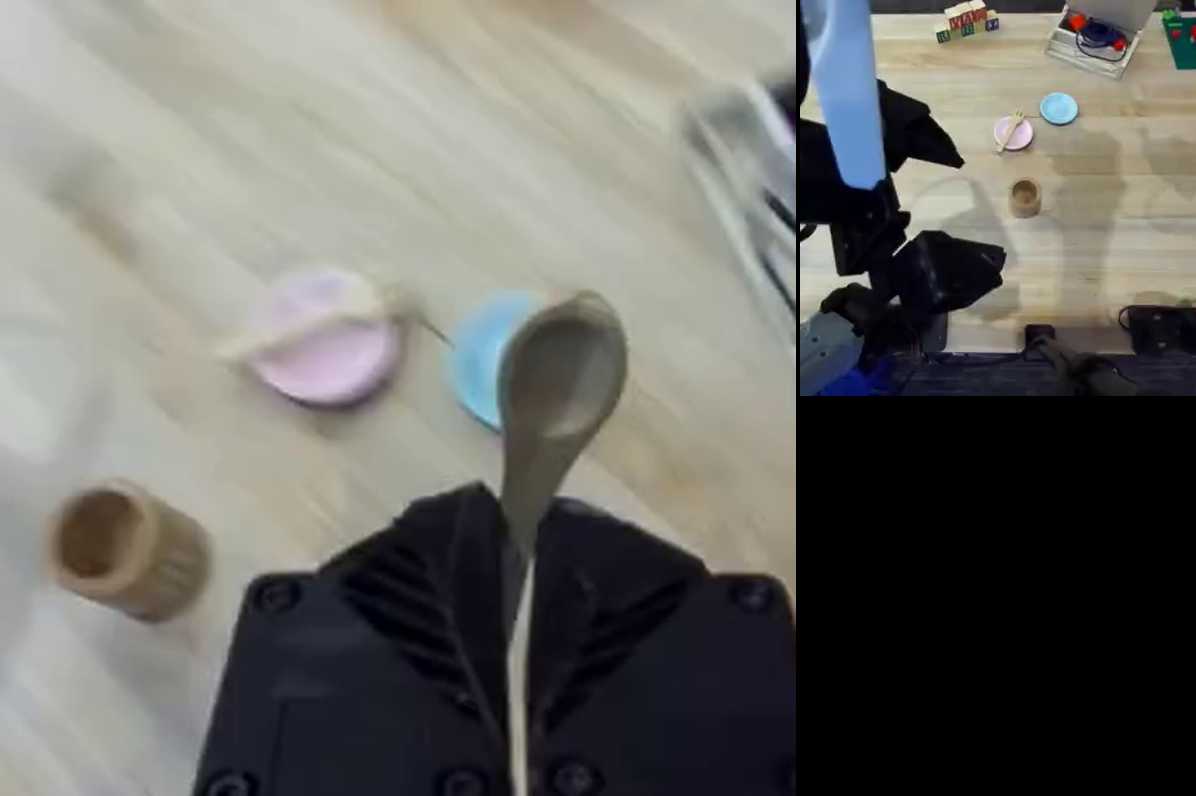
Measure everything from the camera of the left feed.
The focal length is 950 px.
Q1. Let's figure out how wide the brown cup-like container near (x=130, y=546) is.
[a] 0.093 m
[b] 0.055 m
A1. b

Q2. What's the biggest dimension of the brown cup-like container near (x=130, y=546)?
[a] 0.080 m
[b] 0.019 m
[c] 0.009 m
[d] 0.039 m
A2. a

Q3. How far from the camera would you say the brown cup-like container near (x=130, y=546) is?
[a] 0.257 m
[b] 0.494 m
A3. b

